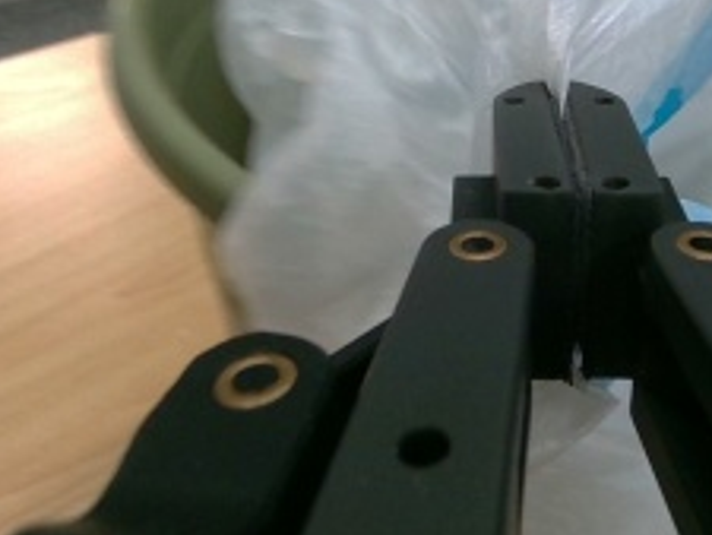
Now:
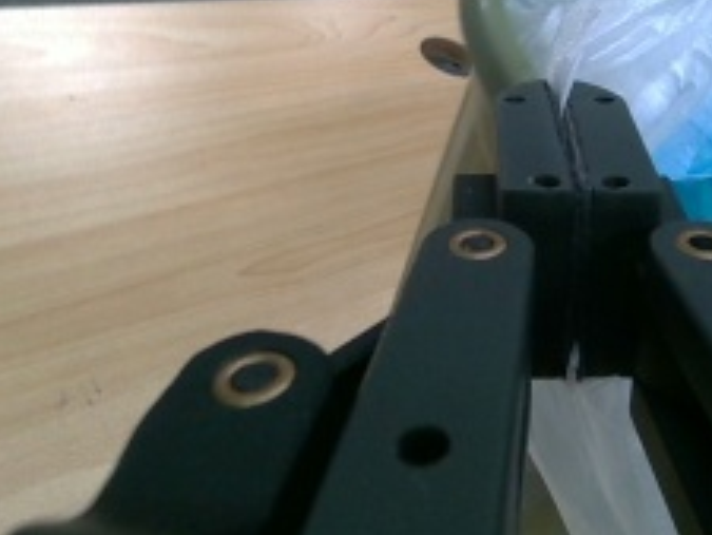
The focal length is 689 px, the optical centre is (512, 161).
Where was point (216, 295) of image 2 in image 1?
[93, 321]
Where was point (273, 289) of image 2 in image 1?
[151, 302]
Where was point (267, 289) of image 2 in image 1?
[144, 303]
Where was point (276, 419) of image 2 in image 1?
on the gripper
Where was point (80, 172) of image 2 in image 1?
out of view
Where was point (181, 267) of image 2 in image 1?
[55, 303]
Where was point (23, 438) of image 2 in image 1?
out of view
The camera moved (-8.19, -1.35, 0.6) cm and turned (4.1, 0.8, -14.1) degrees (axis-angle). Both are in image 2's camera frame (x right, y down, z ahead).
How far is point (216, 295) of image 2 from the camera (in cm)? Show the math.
In image 1: (93, 321)
Lens distortion: small
Corrected for the turn = (93, 321) rotated by (-4.1, -0.8, 14.1) degrees = (41, 263)
Parallax in x = 41 - 216 = -175 px
Pixels from centre = 41 - 512 = -471 px
Depth = (focal length * move right - pixels from centre * move ahead) / parallax = (689 * (-8.19) - (-471) * 0.6) / (-175) = (-5642.91 - (-282.6)) / (-175) = -5360.31 / (-175) = 30.6 cm
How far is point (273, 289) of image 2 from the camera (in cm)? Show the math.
In image 1: (151, 302)
Lens distortion: small
Corrected for the turn = (151, 302) rotated by (-4.1, -0.8, 14.1) degrees = (104, 259)
Parallax in x = 104 - 273 = -169 px
Pixels from centre = 104 - 512 = -408 px
Depth = (focal length * move right - pixels from centre * move ahead) / parallax = (689 * (-8.19) - (-408) * 0.6) / (-169) = (-5642.91 - (-244.8)) / (-169) = -5398.11 / (-169) = 31.9 cm
